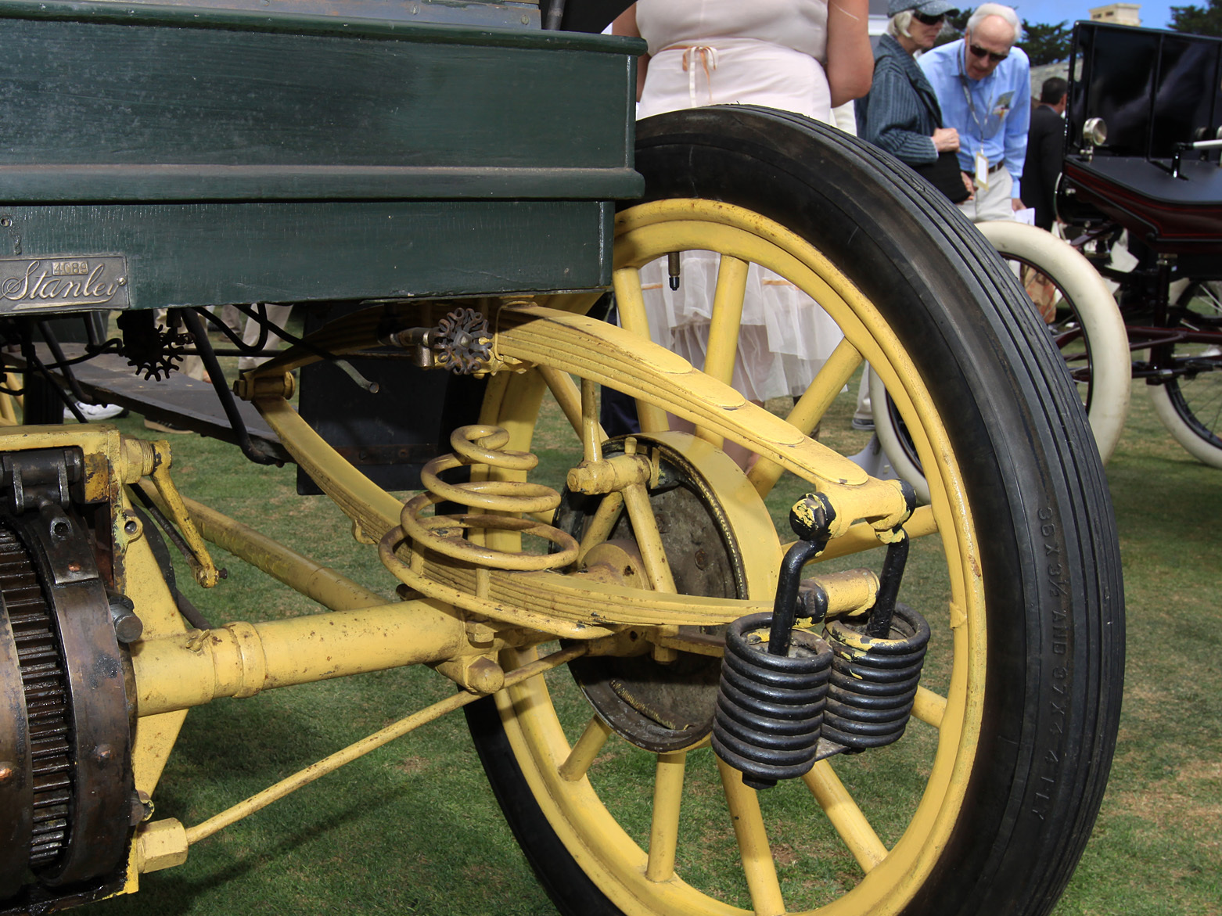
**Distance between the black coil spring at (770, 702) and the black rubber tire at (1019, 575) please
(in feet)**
0.8 ft

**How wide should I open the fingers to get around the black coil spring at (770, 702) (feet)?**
0.3 ft

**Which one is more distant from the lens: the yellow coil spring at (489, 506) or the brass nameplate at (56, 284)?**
the yellow coil spring

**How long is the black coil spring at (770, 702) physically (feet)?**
0.5 ft

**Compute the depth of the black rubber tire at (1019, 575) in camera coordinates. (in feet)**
5.3 ft

